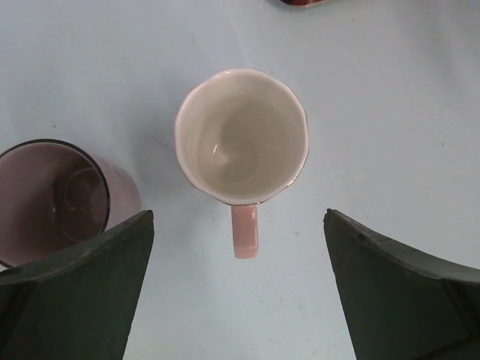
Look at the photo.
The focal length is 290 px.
[request] What's the lateral misalignment of the cup seen at [53, 195] relative to the jaws? Roughly is fine. Write numbers in words.
[reply] seven inches left
[request] How far ahead along the tool axis is the cup seen at [53, 195] from the TCP? Roughly is fine. Write numbers in words.
[reply] three inches
